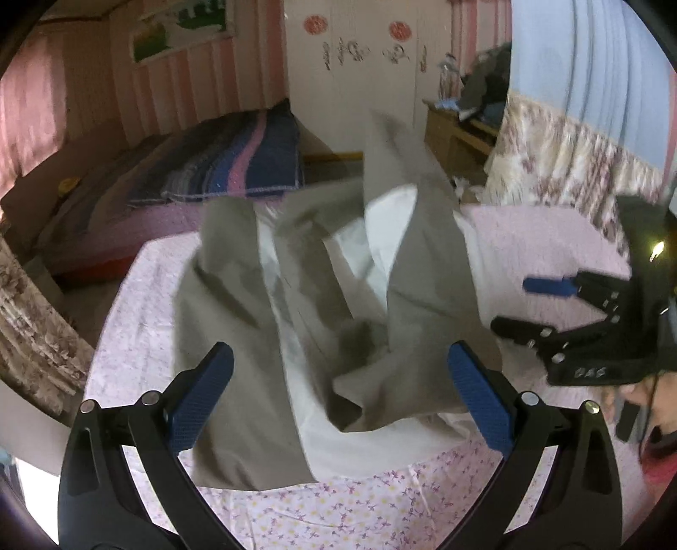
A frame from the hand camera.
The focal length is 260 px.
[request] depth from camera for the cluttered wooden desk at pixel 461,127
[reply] About 1348 mm.
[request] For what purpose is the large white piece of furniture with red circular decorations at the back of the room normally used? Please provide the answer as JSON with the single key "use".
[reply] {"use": "storing clothes and other belongings"}
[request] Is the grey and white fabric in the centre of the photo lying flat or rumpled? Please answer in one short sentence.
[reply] The grey and white fabric is rumpled, with part of it raised.
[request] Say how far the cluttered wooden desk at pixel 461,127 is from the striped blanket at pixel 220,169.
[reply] About 1433 mm.
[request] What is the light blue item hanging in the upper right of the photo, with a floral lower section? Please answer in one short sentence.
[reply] It is a curtain.
